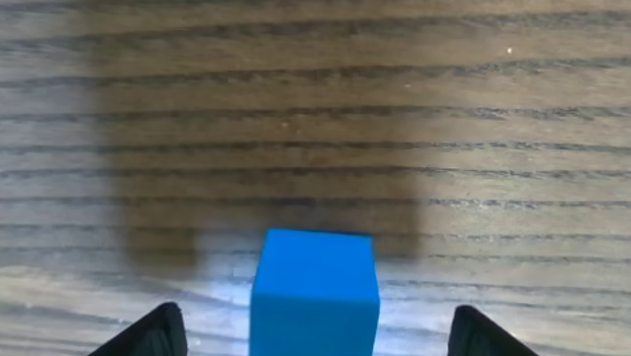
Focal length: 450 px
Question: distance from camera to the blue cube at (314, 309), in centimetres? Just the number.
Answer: 9.0

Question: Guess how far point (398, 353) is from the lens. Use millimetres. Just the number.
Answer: 76

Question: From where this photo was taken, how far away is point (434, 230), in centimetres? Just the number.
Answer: 11.5

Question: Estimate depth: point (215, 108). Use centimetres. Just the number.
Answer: 10.5

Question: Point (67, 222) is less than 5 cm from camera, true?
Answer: no

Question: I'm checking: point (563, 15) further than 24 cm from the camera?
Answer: no

